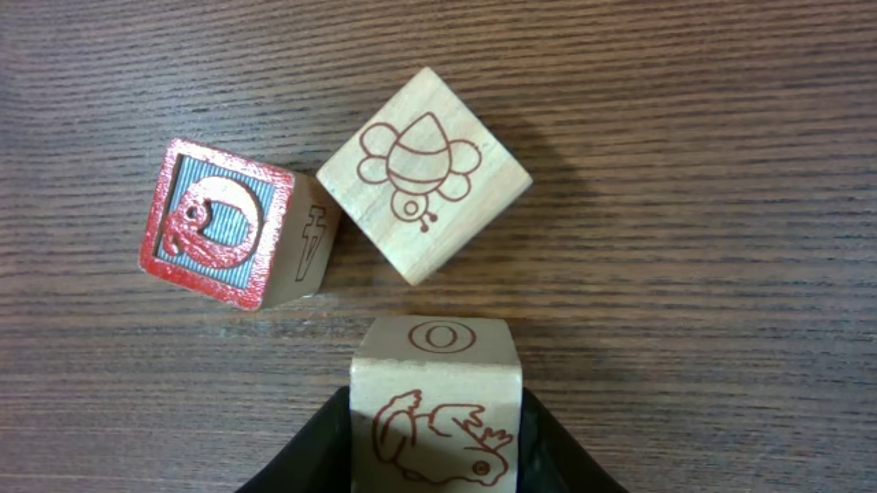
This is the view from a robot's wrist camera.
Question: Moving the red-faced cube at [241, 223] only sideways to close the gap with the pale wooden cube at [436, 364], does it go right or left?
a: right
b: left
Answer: a: right

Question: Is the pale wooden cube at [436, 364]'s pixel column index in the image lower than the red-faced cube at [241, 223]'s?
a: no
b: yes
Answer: a: no

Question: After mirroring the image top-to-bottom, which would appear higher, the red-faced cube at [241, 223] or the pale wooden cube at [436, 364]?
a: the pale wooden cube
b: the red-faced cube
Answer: a: the pale wooden cube

